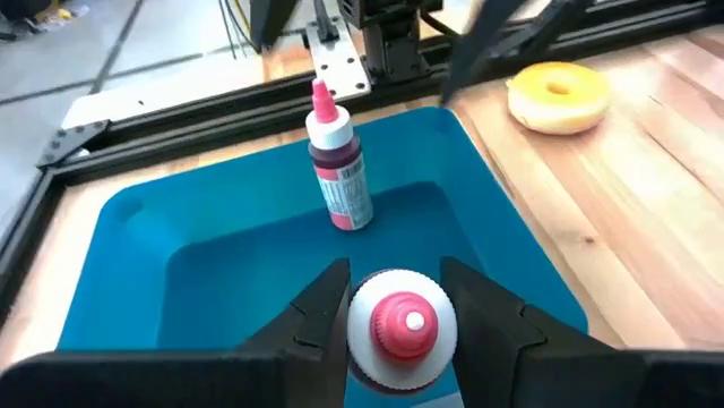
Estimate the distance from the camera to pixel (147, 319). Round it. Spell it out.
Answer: Twenty-five centimetres.
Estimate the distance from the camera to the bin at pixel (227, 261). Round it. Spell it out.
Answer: Twenty-nine centimetres.
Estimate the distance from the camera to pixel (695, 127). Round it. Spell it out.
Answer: Thirty-one centimetres.
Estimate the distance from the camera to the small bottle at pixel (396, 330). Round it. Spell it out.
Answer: Eight centimetres.
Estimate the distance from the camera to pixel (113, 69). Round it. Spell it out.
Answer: Two hundred thirty-eight centimetres.
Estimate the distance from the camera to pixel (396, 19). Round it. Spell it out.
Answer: Thirty-three centimetres.
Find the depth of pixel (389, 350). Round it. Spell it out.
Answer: Eight centimetres.
